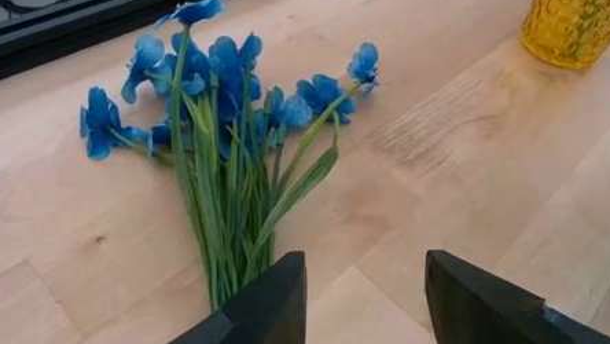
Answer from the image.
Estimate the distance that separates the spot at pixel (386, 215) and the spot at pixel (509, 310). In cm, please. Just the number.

15.5

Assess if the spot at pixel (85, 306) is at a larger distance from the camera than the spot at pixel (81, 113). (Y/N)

N

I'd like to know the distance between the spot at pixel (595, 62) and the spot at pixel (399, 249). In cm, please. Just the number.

24.7

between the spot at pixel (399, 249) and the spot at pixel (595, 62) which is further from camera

spot at pixel (595, 62)

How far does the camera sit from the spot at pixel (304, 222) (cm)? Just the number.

21.7

